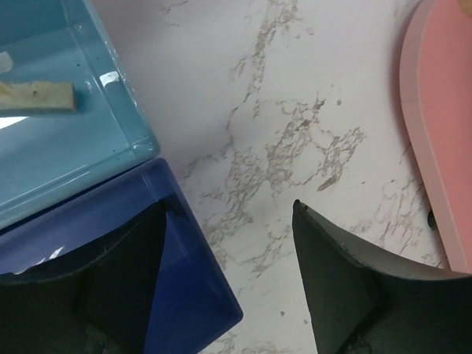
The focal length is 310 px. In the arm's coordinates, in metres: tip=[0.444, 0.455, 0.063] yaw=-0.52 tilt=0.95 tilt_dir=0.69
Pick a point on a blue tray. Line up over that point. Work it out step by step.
Blue tray: pixel (44, 33)
Where the gripper would land: (198, 201)
Error right in the image ≈ -0.081 m
Error up in the image ≈ 0.087 m
Image right, in the arm's axes = (cos(yaw), sin(yaw)) = (cos(-0.52), sin(-0.52)) = (0.868, -0.497)
Image up, in the arm's axes = (-sin(yaw), cos(yaw)) = (0.497, 0.868)
Move = error right · image right + error up · image up = -0.081 · (0.868, -0.497) + 0.087 · (0.497, 0.868) = (-0.027, 0.116) m
New position = tip + move = (0.444, 0.455) + (-0.027, 0.116) = (0.417, 0.571) m
Distance to move = √((-0.027)² + 0.116²) = 0.119 m
Lined up to begin with (within 0.02 m)? 0.119 ≥ 0.02, so no
